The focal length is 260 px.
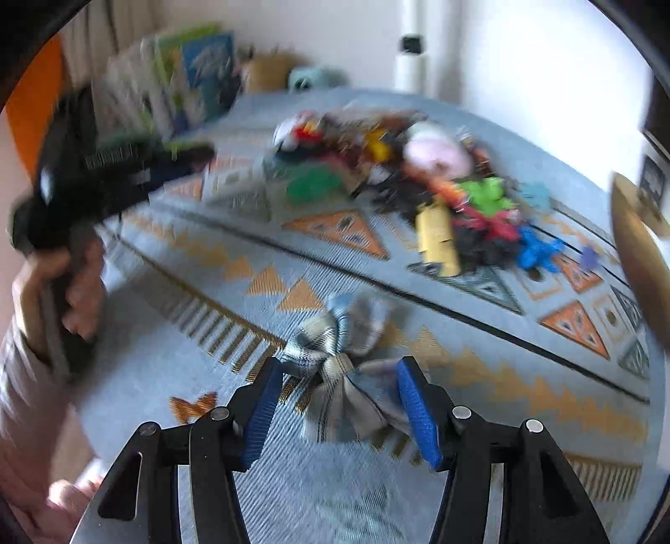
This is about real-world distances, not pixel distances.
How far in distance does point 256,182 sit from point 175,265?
0.12 m

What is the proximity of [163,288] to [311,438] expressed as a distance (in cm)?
16.7

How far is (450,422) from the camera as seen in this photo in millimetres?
72

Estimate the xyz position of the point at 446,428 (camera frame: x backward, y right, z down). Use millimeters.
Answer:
(-70, 34, 42)

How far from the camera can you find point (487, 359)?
0.427 feet

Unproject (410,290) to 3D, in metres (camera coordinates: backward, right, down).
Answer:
(-0.158, 0.045, -0.004)

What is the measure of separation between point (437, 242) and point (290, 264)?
102 mm

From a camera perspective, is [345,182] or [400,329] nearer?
[400,329]

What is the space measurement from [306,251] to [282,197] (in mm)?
74

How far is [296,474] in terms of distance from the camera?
0.354ft

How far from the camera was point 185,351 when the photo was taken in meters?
0.15

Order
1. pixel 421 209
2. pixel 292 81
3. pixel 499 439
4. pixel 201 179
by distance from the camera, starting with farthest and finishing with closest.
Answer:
pixel 292 81, pixel 201 179, pixel 421 209, pixel 499 439

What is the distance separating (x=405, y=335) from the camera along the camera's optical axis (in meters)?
0.14

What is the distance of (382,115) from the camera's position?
19.8cm

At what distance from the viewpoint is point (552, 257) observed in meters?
0.16

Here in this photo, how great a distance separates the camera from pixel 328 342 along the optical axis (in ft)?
0.44

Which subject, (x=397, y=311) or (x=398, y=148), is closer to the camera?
(x=397, y=311)
